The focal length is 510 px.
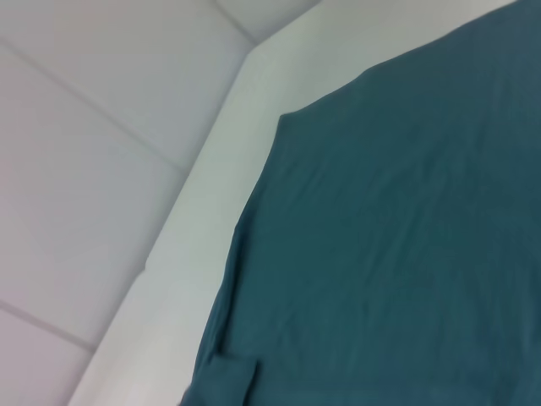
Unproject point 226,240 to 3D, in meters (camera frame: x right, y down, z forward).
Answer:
(-0.072, 0.052, 0.757)

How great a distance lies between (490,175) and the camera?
0.454 metres

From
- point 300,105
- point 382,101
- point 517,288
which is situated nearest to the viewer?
point 517,288

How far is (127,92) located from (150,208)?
0.760 feet

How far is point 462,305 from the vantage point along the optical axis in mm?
397

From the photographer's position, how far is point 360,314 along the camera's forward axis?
0.471 meters

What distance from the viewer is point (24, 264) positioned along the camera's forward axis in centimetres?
84.6

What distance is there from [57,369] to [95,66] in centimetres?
54.7

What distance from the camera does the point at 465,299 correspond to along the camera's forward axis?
15.72 inches

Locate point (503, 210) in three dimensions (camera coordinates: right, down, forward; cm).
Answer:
(18.6, 0.4, 42.2)

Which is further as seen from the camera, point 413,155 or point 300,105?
point 300,105

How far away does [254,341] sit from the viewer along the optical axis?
0.564 meters

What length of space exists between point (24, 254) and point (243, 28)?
0.693 meters

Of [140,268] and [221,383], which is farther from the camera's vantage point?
[140,268]

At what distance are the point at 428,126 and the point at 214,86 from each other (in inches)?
27.13

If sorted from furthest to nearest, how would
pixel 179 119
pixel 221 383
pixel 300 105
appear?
1. pixel 179 119
2. pixel 300 105
3. pixel 221 383

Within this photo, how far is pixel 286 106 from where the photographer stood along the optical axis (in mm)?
883

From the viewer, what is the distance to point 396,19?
2.508 feet

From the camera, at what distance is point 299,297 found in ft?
1.806

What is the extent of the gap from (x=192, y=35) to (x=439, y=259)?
86.3 cm

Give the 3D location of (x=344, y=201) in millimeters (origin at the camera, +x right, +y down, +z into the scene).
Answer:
(80, -4, 592)

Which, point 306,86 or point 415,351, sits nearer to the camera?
point 415,351

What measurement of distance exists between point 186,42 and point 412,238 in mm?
808
